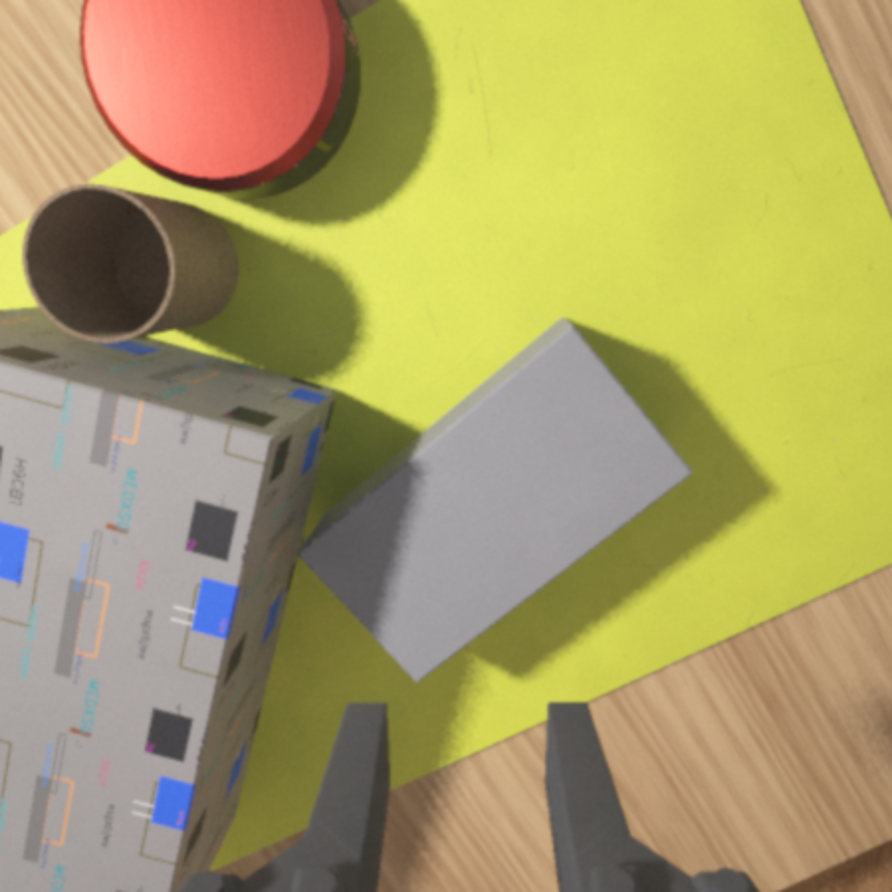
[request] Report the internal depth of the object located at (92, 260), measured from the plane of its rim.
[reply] 5.2 cm
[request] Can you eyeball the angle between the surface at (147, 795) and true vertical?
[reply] 90 degrees
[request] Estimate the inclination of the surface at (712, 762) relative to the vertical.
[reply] 90 degrees
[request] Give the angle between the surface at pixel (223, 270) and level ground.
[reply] 90 degrees
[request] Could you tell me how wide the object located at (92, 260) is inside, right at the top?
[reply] 4.4 cm
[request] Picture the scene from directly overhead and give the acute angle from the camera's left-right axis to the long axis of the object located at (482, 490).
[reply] 41 degrees
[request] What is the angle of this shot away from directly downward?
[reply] 14 degrees
